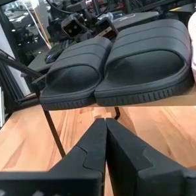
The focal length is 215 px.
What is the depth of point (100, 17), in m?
0.60
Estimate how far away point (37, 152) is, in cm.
49.9
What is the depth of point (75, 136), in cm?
51.1
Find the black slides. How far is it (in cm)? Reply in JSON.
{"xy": [135, 57], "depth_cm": 22.9}
